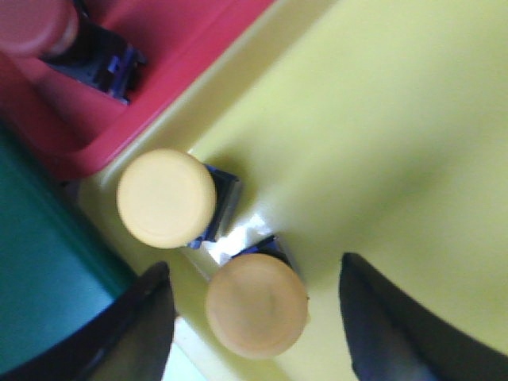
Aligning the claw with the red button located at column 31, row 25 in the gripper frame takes 8.8 centimetres to the left and 7.4 centimetres up.
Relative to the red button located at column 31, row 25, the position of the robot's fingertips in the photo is lower.
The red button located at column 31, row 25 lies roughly 13.4 centimetres from the fingertips.
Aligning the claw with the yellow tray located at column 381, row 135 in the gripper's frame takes 6.7 centimetres to the right and 2.1 centimetres up.
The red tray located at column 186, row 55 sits 12.6 centimetres from the gripper's fingertips.
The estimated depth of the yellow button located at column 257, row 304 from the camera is 13.7 centimetres.
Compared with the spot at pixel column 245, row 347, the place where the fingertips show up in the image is higher.
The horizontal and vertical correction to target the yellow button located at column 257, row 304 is 0.0 centimetres to the left and 1.8 centimetres down.
